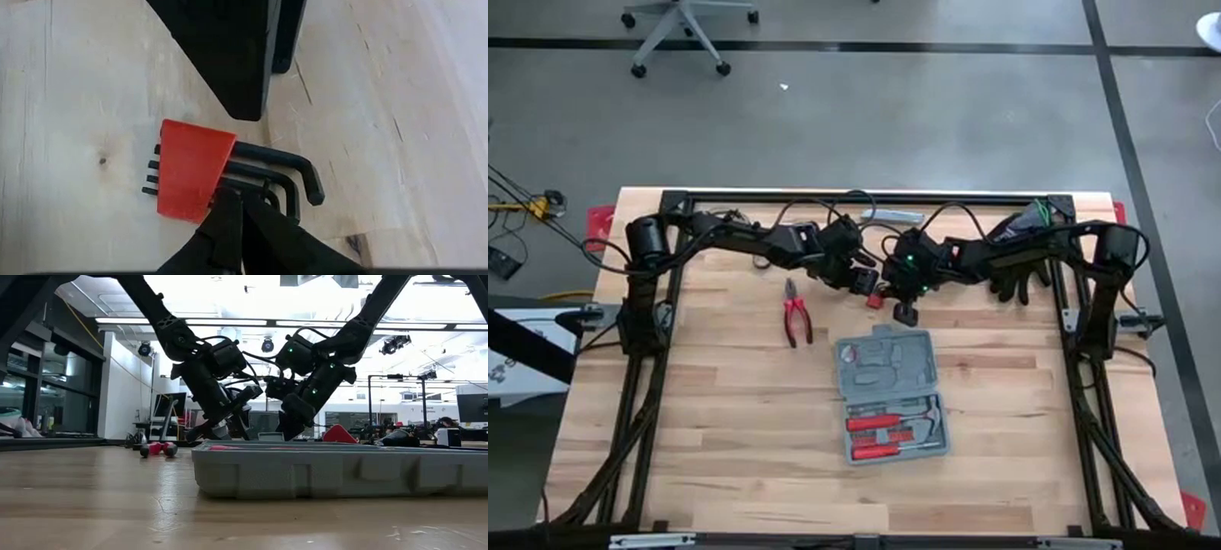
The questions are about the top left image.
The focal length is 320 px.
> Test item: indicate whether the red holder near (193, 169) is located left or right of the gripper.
The answer is left.
